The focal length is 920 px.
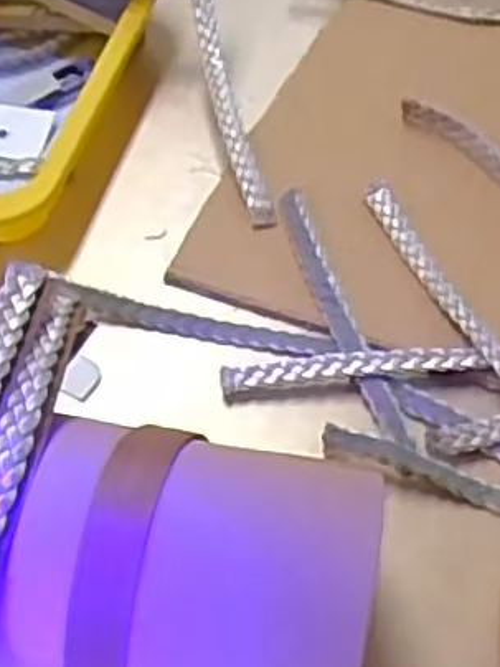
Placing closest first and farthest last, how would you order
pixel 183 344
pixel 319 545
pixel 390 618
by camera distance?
pixel 319 545 → pixel 390 618 → pixel 183 344

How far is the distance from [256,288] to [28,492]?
8.73 inches

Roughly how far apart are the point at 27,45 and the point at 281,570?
0.43 metres

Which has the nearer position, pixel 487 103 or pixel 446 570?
pixel 446 570

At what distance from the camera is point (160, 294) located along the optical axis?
1.564 ft

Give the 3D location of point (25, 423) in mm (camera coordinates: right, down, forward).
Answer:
(-71, 29, 288)

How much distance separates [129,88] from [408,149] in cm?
19.1

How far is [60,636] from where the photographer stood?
278 mm

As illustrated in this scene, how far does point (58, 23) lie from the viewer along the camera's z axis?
22.87 inches

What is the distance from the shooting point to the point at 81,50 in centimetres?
58.9

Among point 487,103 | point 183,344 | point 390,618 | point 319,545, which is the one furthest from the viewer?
point 487,103

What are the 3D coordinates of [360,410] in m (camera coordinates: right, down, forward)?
(0.052, 0.037, 0.439)

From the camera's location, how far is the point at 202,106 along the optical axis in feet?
1.84

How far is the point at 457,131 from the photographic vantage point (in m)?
0.54

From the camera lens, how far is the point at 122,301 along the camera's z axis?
1.518ft

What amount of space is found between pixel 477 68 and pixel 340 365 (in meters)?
0.27

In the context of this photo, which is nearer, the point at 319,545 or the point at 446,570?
the point at 319,545

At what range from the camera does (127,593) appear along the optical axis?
0.910ft

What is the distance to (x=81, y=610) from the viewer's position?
0.28 m

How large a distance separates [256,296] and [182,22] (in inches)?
8.57

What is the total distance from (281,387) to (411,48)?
0.918ft

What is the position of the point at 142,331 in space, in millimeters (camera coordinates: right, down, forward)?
(-54, -1, 465)
